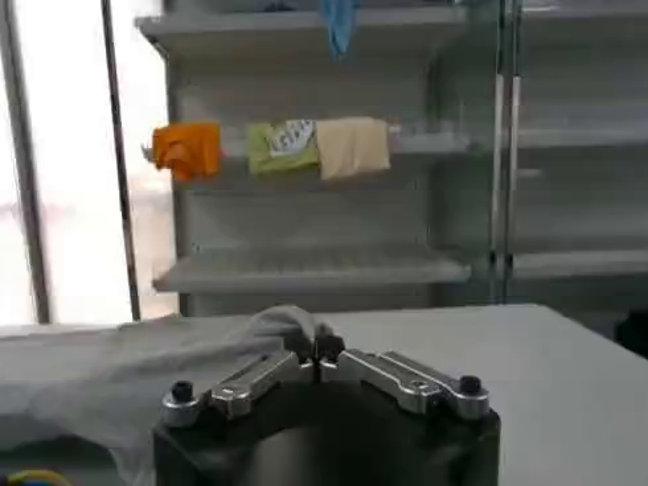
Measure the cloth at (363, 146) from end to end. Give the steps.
Actual size ≈ 18.7 cm
Opposite edges: (319, 150), (388, 144)
Size in the image = √((388 - 319)² + (150 - 144)²) = 69 px
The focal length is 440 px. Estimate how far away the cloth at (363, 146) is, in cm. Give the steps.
Distance from the camera = focal length × actual size / size in the image = 440 × 18.7 / 69 = 119.2 cm
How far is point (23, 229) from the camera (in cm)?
186.1
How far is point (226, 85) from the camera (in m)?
1.543
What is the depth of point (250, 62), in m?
1.519
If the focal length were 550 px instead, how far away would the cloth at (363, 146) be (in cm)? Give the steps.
Distance from the camera = focal length × actual size / size in the image = 550 × 18.7 / 69 = 149.1 cm
